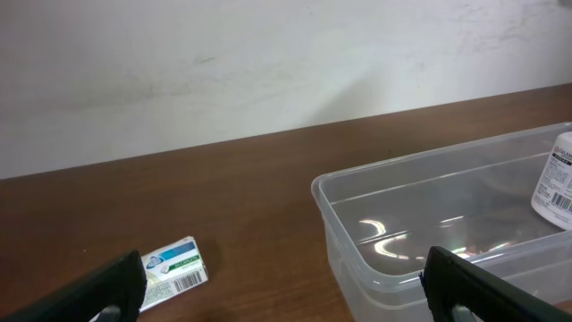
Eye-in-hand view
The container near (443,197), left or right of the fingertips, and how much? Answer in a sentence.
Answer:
The side offset from the fingertips to the container near (443,197) works out to 17.6cm right.
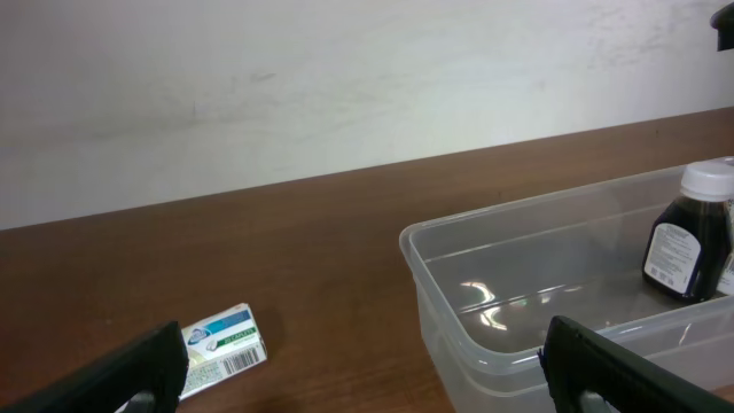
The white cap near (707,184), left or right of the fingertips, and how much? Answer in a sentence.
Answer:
The side offset from the fingertips to the white cap near (707,184) works out to 24.8cm right.
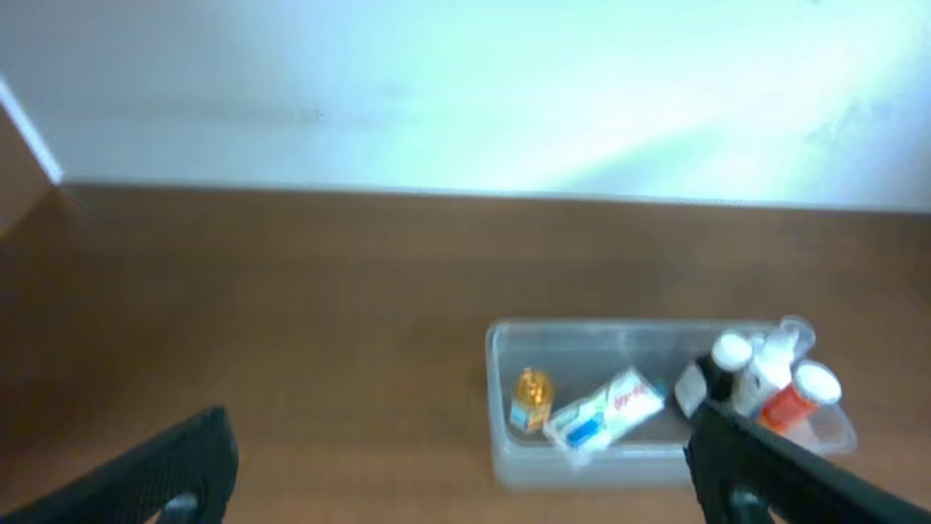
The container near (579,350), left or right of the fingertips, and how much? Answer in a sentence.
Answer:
The side offset from the fingertips to the container near (579,350) works out to 11.4cm right.
